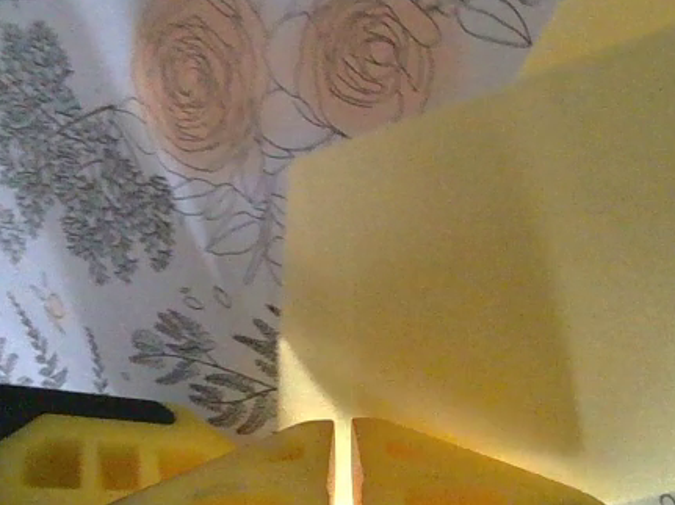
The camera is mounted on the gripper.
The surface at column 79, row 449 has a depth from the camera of 11.3 centimeters.
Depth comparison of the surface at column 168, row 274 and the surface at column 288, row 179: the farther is the surface at column 168, row 274.
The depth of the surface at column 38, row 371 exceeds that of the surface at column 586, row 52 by 11.5 centimeters.
